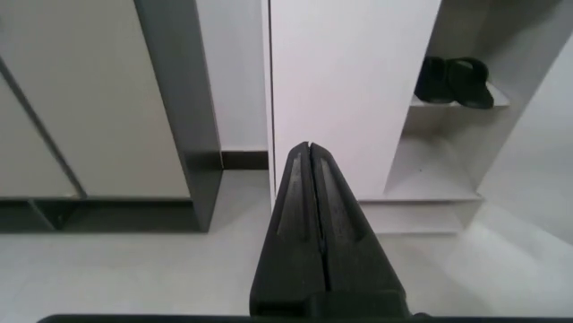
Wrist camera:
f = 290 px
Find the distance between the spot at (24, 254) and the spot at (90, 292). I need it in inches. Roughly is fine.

About 9in

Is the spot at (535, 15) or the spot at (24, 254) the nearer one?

The spot at (535, 15)

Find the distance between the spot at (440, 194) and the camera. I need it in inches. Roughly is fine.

About 28in

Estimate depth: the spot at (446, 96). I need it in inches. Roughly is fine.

About 23in

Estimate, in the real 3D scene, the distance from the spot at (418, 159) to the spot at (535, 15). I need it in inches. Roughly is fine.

About 15in

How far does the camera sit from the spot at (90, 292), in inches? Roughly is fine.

About 27in

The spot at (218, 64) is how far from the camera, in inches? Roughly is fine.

About 30in

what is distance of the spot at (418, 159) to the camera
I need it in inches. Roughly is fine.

About 31in

